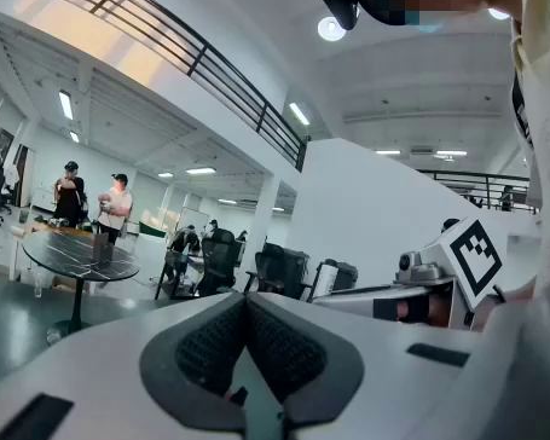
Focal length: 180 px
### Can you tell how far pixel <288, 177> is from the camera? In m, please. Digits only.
3.971

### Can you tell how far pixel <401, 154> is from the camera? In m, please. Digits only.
7.019

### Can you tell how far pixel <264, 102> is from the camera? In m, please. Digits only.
3.234

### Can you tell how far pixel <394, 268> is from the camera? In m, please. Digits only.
3.122

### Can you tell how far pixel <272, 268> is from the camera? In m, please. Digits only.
2.508

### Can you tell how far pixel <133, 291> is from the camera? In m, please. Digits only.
2.417

